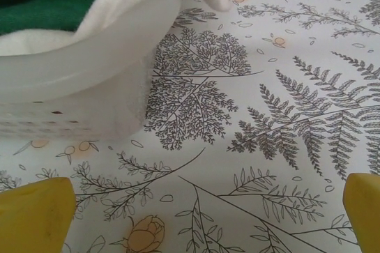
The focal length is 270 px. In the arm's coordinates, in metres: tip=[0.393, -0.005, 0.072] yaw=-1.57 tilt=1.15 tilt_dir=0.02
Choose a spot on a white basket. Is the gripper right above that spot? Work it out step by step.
White basket: pixel (82, 70)
Where the gripper would land: (213, 226)
Offset right in the image ≈ -0.029 m
Offset up in the image ≈ 0.014 m
Image right, in the arm's axes = (cos(yaw), sin(yaw)) = (cos(-1.57), sin(-1.57)) = (0.001, -1.000)
Image up, in the arm's axes = (-sin(yaw), cos(yaw)) = (1.000, 0.001)
Move = offset right × image right + offset up × image up = -0.029 × (0.001, -1.000) + 0.014 × (1.000, 0.001) = (0.014, 0.029) m
New position = tip + move = (0.393, -0.005) + (0.014, 0.029) = (0.407, 0.024) m
Length of the move = √(0.014² + 0.029²) = 0.032 m
Lined up (within 0.02 m)? 0.032 ≥ 0.02, so no
